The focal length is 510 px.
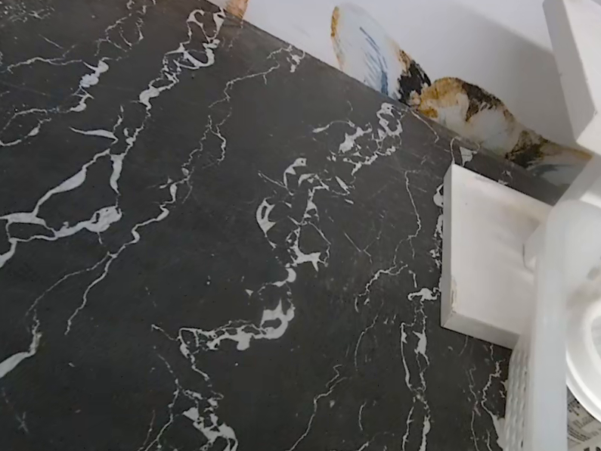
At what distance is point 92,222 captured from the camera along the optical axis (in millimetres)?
317

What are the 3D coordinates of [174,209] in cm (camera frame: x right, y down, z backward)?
(-6.9, -0.6, -33.7)

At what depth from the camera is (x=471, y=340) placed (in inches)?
12.65

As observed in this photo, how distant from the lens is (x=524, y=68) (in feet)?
1.47

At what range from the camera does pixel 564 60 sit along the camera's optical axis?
26.0 cm

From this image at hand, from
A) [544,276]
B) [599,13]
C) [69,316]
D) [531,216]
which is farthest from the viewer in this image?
[531,216]

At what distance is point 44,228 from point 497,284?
269 mm

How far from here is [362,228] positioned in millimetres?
364

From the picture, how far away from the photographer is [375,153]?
0.42 metres

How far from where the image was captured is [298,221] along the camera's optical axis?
13.96 inches

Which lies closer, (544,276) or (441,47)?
(544,276)

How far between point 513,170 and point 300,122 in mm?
206

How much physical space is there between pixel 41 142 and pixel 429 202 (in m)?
0.25

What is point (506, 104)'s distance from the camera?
47.0cm

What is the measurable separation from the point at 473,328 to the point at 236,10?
13.91 inches

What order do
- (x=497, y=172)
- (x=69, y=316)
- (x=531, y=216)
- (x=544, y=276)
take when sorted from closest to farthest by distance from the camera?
(x=544, y=276)
(x=69, y=316)
(x=531, y=216)
(x=497, y=172)

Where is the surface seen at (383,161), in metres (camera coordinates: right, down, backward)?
(0.070, -0.048, -0.420)

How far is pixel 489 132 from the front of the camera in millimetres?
490

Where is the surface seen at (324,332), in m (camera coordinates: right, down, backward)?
(0.016, 0.060, -0.301)

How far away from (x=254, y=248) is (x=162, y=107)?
12.3cm

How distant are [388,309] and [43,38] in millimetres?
281

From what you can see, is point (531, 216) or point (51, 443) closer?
point (51, 443)

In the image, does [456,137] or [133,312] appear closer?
[133,312]
